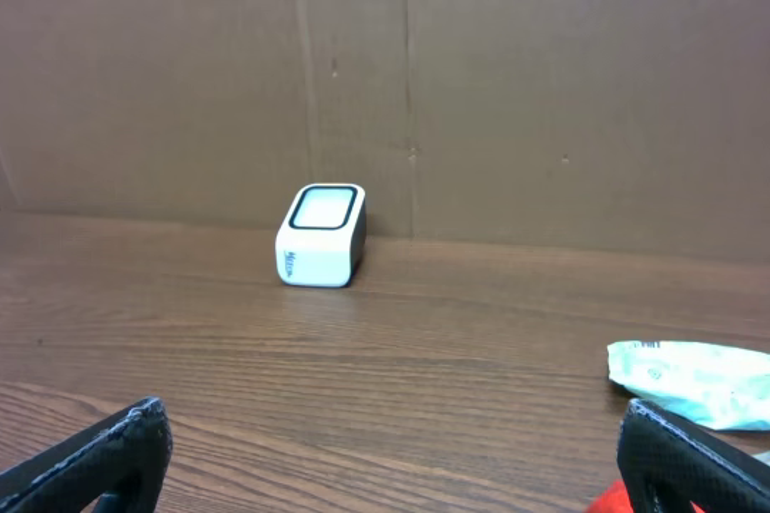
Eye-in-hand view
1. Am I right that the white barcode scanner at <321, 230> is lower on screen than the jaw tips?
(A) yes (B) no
(B)
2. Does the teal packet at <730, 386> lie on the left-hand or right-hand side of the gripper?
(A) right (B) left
(A)
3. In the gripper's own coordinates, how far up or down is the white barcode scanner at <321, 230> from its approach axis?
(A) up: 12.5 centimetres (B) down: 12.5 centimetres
(B)
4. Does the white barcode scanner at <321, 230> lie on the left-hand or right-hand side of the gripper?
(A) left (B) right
(A)
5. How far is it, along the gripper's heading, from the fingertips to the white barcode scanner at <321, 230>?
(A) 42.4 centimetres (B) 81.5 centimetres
(A)
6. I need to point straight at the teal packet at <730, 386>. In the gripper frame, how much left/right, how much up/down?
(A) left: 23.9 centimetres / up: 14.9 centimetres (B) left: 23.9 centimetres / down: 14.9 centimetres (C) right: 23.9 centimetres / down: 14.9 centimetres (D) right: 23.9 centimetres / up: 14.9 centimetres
(C)
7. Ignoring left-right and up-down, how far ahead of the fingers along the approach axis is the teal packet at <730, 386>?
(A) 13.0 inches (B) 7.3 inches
(B)
